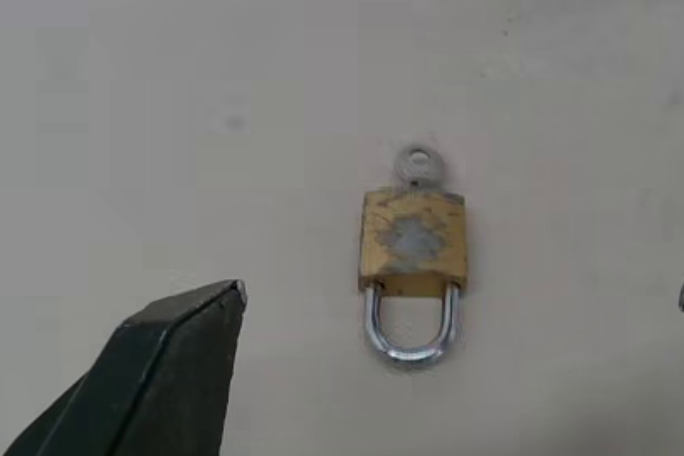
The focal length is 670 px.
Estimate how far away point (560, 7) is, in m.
0.191
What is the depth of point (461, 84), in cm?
17.8
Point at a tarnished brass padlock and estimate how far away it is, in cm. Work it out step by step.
Location: (414, 236)
Edges: (360, 256), (466, 256)
Apparent size = 466 - 360 = 106 px
Physical size: about 2.3 cm
Distance = focal length * physical size / apparent size = 670 * 2.3 / 106 = 14.5 cm
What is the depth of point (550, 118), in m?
0.172
